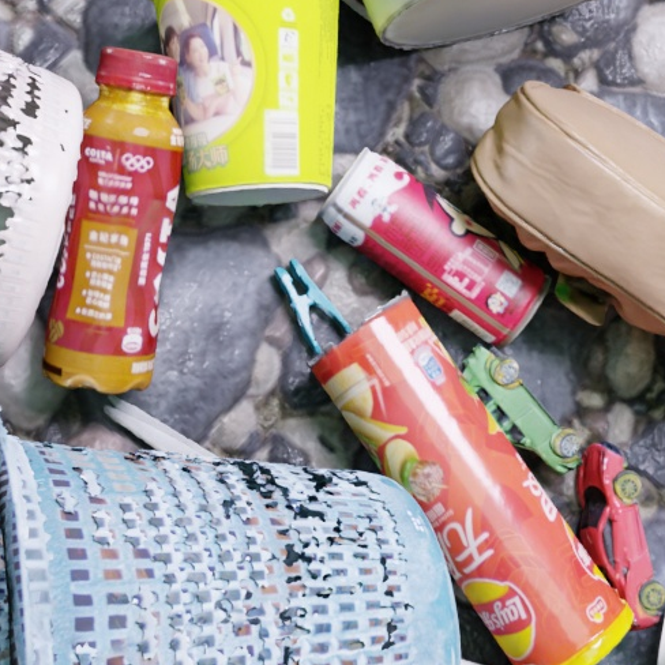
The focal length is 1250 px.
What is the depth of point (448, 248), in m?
0.70
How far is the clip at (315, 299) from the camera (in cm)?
71.7
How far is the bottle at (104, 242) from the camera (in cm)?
65.2
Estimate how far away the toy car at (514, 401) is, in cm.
71.9
